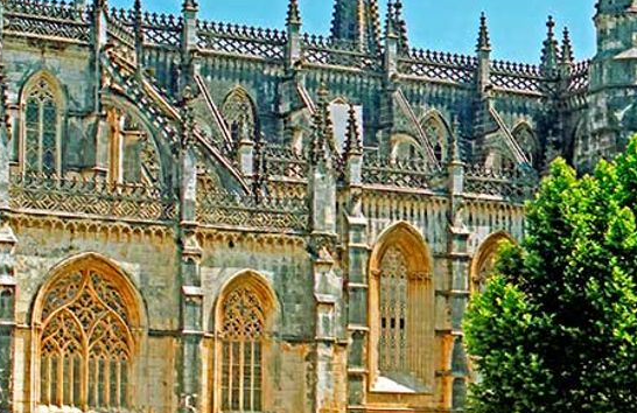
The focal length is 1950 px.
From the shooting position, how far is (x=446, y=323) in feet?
225

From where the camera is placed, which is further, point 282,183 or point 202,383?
point 282,183

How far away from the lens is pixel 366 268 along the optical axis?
6692cm

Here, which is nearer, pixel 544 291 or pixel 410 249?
pixel 544 291

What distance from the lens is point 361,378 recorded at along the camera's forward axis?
217ft

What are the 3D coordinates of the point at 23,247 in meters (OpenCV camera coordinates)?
(-7.27, 1.02, 47.88)

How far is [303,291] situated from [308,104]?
2280 cm

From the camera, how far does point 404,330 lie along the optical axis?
6894cm

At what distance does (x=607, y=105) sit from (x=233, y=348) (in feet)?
96.3

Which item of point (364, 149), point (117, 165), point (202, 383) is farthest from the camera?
point (364, 149)

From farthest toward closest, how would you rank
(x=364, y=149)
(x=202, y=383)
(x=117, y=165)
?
(x=364, y=149), (x=117, y=165), (x=202, y=383)

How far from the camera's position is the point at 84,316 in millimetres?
48773

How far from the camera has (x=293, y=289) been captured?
167 feet

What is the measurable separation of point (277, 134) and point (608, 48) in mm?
13282

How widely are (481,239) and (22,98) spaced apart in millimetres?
18854

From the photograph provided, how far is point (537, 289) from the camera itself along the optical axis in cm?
5152

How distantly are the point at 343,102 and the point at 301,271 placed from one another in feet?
83.6

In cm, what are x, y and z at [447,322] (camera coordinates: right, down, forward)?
(453, 408, 6854)

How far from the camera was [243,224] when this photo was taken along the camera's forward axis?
50.6 m

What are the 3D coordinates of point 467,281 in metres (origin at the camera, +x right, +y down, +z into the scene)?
(5.23, 2.65, 68.70)

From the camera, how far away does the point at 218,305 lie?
164ft

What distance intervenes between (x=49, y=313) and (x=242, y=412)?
5.76m
